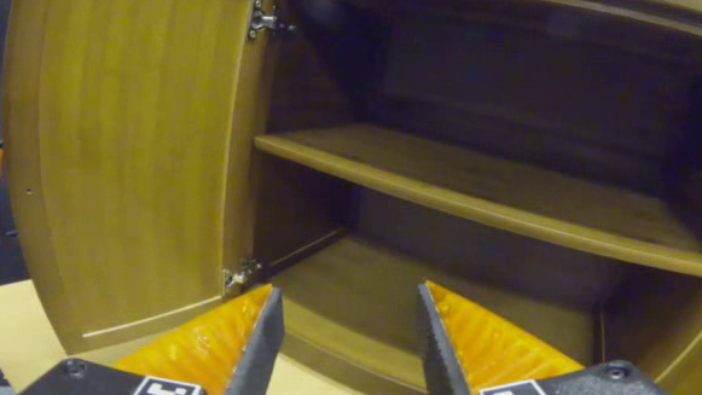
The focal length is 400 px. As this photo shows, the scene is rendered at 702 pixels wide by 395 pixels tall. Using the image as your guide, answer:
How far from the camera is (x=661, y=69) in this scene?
442mm

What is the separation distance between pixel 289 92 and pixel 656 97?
1.921 ft

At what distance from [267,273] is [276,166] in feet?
0.70

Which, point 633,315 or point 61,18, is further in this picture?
point 633,315

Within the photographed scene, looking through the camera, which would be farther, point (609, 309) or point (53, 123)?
point (609, 309)

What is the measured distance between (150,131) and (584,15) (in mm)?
465

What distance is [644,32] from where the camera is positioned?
269 millimetres

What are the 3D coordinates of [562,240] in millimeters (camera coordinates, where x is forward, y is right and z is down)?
(306, 186, 50)

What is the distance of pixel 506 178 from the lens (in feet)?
1.51

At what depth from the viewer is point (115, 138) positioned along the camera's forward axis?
339 mm

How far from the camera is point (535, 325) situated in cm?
58.6

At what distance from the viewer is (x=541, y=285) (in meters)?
0.67

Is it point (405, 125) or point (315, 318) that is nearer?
point (315, 318)

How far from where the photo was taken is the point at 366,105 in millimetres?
703

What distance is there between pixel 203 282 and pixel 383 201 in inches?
15.96

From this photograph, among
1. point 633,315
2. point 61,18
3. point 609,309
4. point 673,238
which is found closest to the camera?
point 61,18

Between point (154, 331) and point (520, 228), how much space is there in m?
0.50

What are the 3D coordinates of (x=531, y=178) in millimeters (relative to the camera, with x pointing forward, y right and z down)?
(481, 241, -23)

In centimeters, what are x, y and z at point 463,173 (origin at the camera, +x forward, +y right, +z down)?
(45.5, 13.6, -3.1)

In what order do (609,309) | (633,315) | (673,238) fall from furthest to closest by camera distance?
(609,309) → (633,315) → (673,238)

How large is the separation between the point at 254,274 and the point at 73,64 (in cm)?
43.4

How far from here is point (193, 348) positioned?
0.324 ft

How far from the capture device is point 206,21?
0.36 metres
